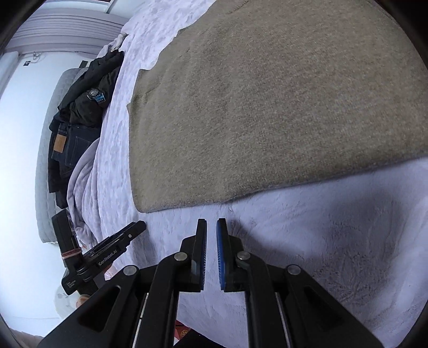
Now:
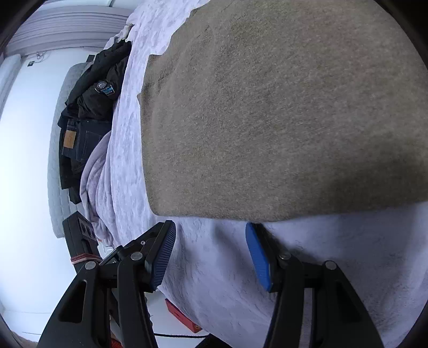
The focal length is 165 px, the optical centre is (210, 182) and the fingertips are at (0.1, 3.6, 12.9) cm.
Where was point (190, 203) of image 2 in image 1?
[167, 195]
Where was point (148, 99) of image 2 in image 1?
[137, 110]
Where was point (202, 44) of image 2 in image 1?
[182, 64]
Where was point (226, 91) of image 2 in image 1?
[195, 103]
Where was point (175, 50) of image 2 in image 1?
[162, 67]
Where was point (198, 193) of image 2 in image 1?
[173, 186]
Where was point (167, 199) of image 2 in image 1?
[148, 196]
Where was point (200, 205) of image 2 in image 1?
[175, 195]
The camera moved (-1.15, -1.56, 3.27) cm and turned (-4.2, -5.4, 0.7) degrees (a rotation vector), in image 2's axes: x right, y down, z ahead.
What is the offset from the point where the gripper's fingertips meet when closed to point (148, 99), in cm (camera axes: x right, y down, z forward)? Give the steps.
Match in image 1: (137, 110)
Lens distortion: too large to triangulate
Depth ≈ 23.5 cm
Right of the camera ≈ -10.1 cm
Down from the camera ≈ -13.6 cm
From the fingertips = (right, down, depth) - fingertips = (-10.1, -13.6, 23.5) - (0.1, 3.6, 12.9) = (-10.2, -17.2, 10.6) cm
Would closing now pinch that exact spot? no
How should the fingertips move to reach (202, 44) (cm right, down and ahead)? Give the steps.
Match in image 1: (182, 64)
Lens distortion: too large to triangulate
Depth ≈ 13.2 cm
Right of the camera ≈ -0.8 cm
Down from the camera ≈ -14.8 cm
From the fingertips = (right, down, depth) - fingertips = (-0.8, -14.8, 13.2) - (0.1, 3.6, 12.9) = (-0.9, -18.4, 0.3) cm
Would closing now pinch that exact spot? no
